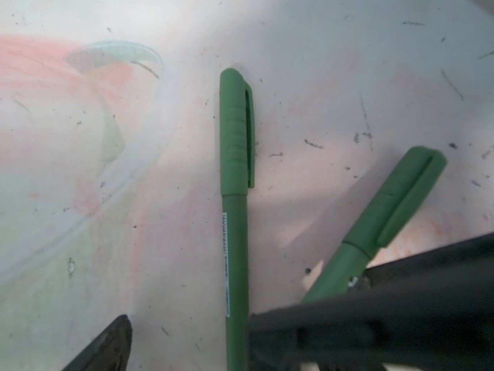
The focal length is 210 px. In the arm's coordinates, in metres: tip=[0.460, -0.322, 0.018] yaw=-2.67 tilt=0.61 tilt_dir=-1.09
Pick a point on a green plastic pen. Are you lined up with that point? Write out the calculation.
Green plastic pen: at (236, 116)
Going straight down, the gripper lands at: (217, 319)
Error right in the picture: about 0.010 m
Error up in the picture: about 0.089 m
Picture right, in the arm's axes = (cos(yaw), sin(yaw)) = (cos(-2.67), sin(-2.67)) = (-0.891, -0.454)
Picture up, in the arm's axes = (-sin(yaw), cos(yaw)) = (0.454, -0.891)
Move = error right * picture right + error up * picture up = 0.010 * (-0.891, -0.454) + 0.089 * (0.454, -0.891) = (0.031, -0.084) m
Target = tip + move = (0.460, -0.322) + (0.031, -0.084) = (0.491, -0.406) m
Length of the move = sqrt(0.031^2 + (-0.084)^2) = 0.090 m
Lined up (within 0.02 m)? 0.090 >= 0.02, so no
